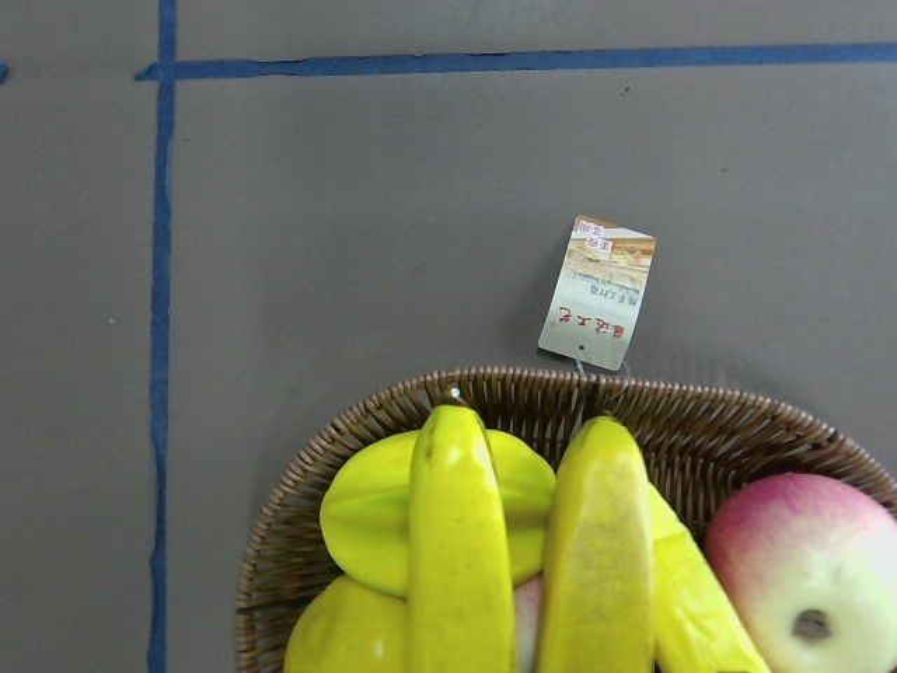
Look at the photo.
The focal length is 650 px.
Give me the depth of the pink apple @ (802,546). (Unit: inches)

Roughly 9.6 in from the viewpoint.

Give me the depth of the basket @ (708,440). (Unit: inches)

Roughly 12.0 in from the viewpoint.

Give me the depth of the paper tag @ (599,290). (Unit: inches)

Roughly 12.7 in from the viewpoint.

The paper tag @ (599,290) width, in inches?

About 1.7 in, judging by the image.

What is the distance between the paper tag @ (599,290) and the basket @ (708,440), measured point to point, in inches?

~3.5 in

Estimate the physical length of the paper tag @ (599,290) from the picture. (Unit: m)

around 0.071 m

